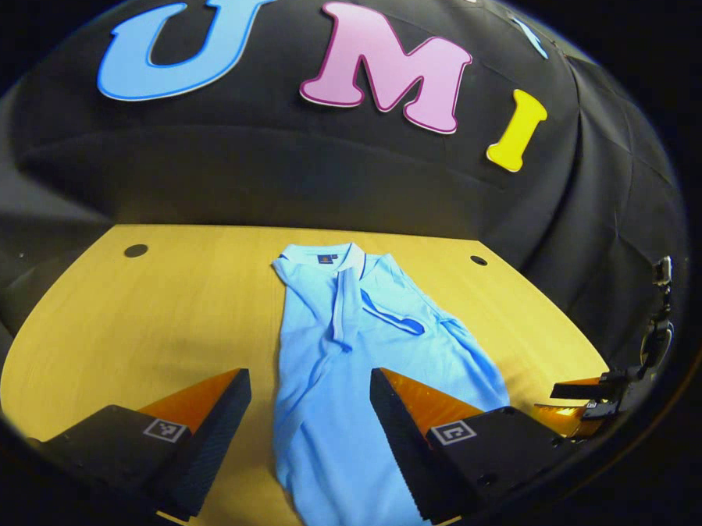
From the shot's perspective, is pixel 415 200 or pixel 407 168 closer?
pixel 407 168

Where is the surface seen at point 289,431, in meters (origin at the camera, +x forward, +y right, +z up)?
(0.177, -0.049, -0.179)

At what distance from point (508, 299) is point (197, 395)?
1.975 ft

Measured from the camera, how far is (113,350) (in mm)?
178

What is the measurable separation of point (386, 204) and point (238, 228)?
35.0cm

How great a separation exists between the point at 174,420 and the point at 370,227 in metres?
0.592

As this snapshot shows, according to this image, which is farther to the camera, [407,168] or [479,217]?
[479,217]

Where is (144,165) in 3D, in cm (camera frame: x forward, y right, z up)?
(31.7, -38.2, 21.8)

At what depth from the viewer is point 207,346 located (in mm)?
244

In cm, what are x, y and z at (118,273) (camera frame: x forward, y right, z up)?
(28.9, -39.3, -2.1)

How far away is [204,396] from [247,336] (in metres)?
0.198

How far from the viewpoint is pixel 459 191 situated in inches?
23.36

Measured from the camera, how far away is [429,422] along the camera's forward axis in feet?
0.259

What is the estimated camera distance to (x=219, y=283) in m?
0.347

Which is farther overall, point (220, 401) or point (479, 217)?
point (479, 217)

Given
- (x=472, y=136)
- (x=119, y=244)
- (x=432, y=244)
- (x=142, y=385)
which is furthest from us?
(x=432, y=244)

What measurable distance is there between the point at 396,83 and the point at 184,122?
387mm

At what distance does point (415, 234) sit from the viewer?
2.222ft

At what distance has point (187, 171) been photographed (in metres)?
0.371

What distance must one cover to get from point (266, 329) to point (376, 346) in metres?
0.143

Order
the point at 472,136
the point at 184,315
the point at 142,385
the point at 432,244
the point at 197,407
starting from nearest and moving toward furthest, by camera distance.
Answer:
the point at 197,407
the point at 142,385
the point at 184,315
the point at 472,136
the point at 432,244

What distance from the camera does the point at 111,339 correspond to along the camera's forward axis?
18.8 centimetres

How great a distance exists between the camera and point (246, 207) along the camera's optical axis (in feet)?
1.597
